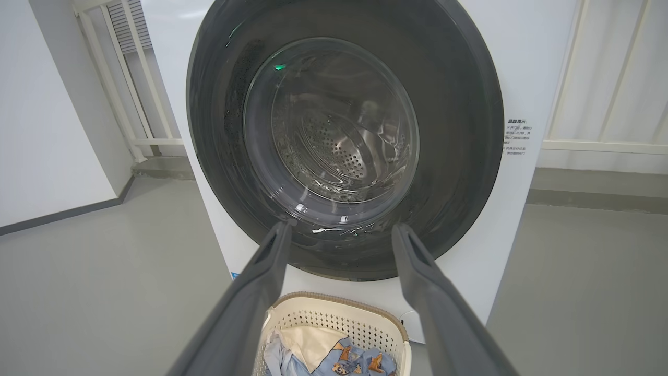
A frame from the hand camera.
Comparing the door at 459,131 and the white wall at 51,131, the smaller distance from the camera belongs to the door.
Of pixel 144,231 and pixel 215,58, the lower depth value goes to pixel 215,58.
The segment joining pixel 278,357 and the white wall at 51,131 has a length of 149 cm.
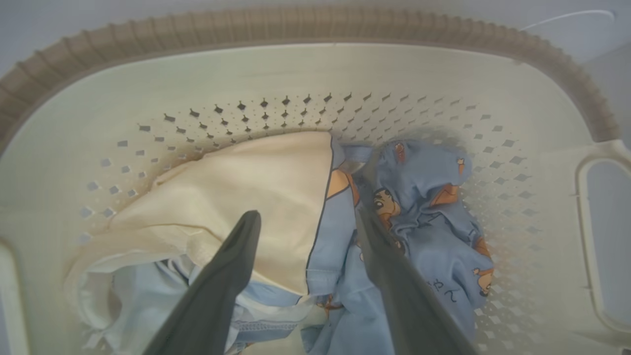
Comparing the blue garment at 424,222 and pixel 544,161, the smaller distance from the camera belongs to pixel 544,161.
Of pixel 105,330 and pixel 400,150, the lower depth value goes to pixel 105,330.
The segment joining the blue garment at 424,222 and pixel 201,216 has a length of 16 cm.
